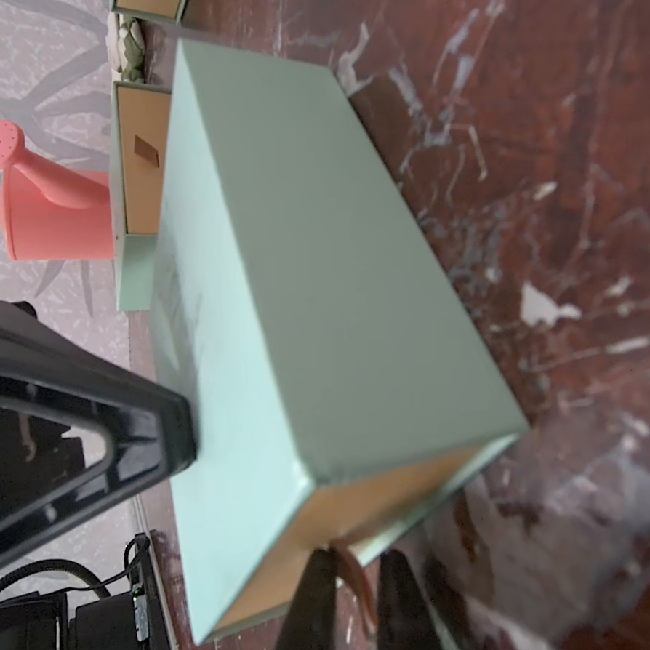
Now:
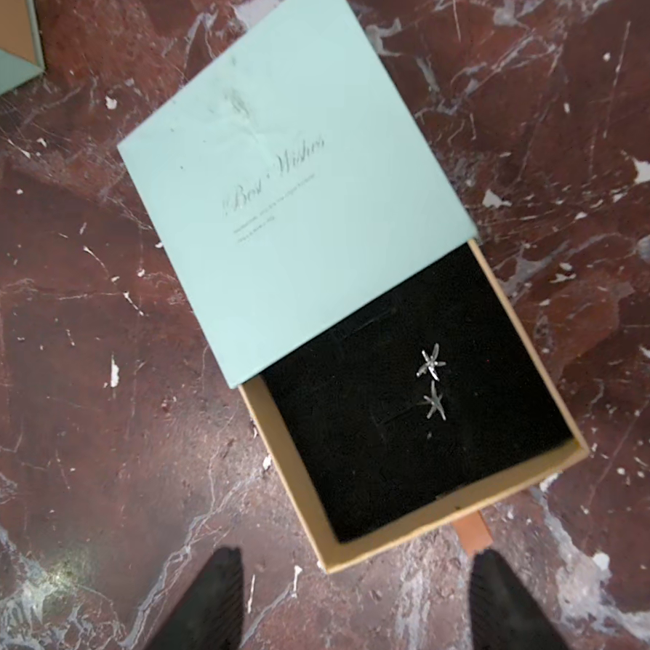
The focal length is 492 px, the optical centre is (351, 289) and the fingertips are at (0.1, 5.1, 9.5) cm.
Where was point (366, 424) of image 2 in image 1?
out of view
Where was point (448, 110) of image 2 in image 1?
[438, 137]
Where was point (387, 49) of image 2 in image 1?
[359, 80]
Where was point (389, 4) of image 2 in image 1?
[353, 9]
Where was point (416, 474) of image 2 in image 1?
out of view
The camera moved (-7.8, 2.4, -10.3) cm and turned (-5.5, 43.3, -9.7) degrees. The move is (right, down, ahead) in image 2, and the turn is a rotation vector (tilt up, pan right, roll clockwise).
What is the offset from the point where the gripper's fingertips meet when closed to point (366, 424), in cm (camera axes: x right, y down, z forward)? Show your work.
Same point in image 1: out of view, so can't triangulate
Depth by eye ≈ 16.5 cm
Right of the camera ≈ 0.5 cm
Down from the camera ≈ 4.2 cm
Offset = (right, down, depth) − fingertips = (0.5, 4.2, 16.5) − (0.1, 5.1, 9.5) = (0.4, -0.9, 7.0) cm
Between the fingers? no
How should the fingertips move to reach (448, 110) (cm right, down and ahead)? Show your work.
Same point in image 1: (438, 137)
Lens distortion: small
Corrected for the turn = (438, 137) rotated by (5.5, -43.3, 9.7) degrees = (64, 37)
Shift in x = 64 − 448 = -384 px
Pixels from centre = 64 − 351 = -287 px
Depth = (focal length × move right − pixels from centre × move ahead) / shift = (492 × (-7.8) − (-287) × (-10.3)) / (-384) = (-3837.6 − 2956.1) / (-384) = -6793.7 / (-384) = 17.7 cm
Right of the camera ≈ 3.5 cm
Down from the camera ≈ -6.0 cm
Offset = (right, down, depth) − fingertips = (3.5, -6.0, 17.7) − (0.1, 5.1, 9.5) = (3.4, -11.1, 8.2) cm
Between the fingers? no
